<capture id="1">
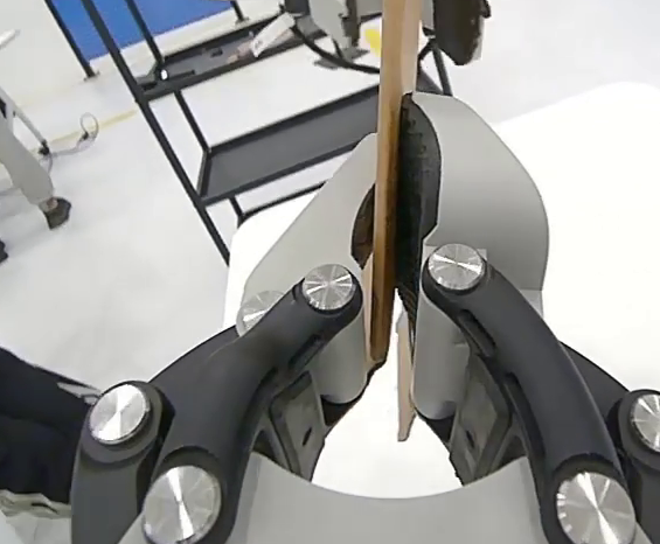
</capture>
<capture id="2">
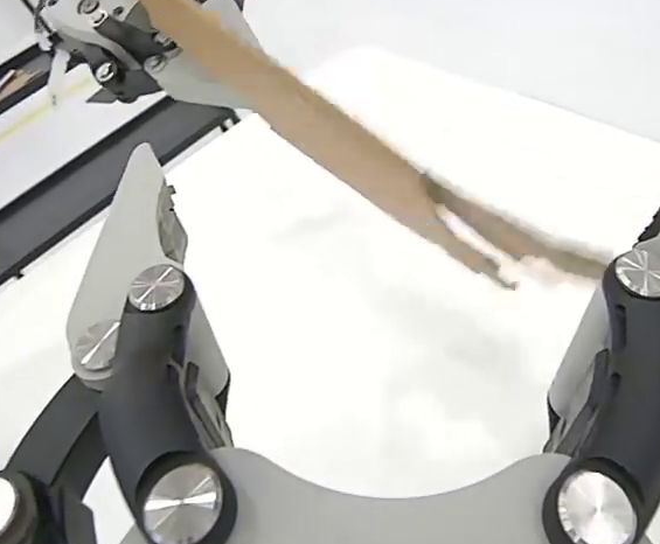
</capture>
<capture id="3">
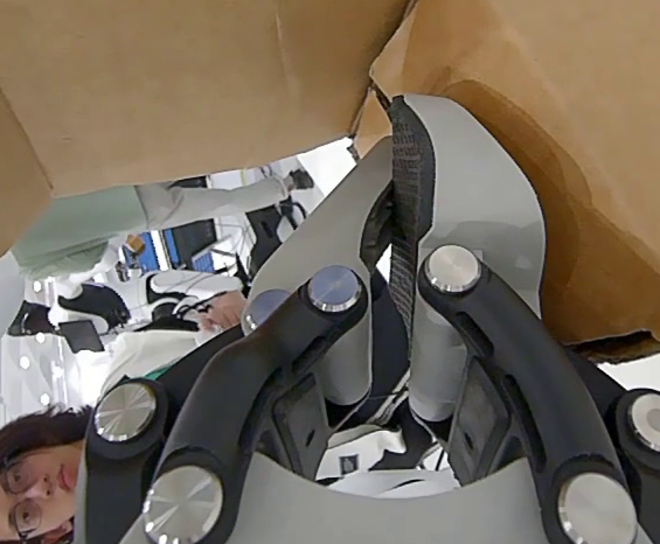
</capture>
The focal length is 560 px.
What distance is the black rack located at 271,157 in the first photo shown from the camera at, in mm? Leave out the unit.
1584

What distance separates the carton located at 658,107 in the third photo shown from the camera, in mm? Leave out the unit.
92

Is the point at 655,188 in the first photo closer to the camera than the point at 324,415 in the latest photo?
nope

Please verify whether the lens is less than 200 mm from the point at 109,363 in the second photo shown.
yep

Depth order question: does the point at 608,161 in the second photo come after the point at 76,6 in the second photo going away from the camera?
yep

